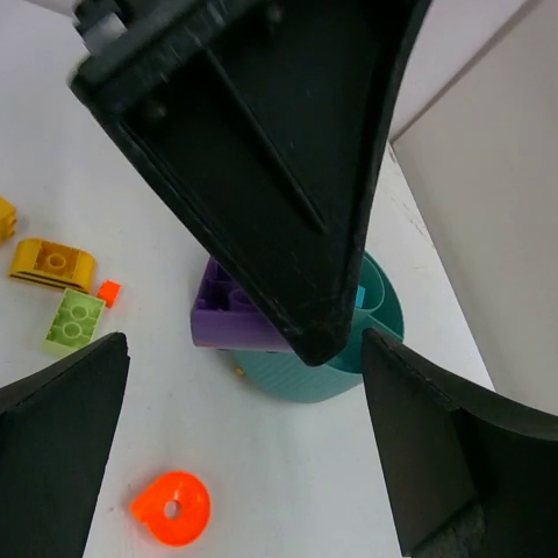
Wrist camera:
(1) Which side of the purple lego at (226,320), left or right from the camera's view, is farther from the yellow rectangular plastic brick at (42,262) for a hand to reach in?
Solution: right
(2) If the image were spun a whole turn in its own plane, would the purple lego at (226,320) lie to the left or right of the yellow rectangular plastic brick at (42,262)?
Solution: right
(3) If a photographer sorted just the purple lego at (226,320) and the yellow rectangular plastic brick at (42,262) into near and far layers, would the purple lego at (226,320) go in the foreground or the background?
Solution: the foreground
